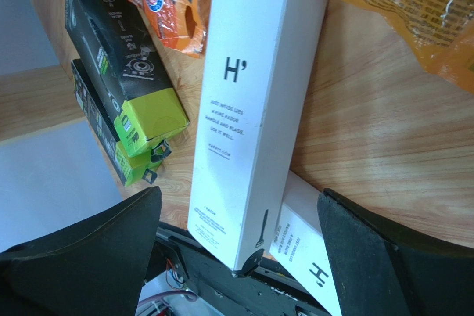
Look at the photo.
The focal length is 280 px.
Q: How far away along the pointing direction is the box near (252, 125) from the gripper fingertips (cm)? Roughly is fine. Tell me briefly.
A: Still 3 centimetres.
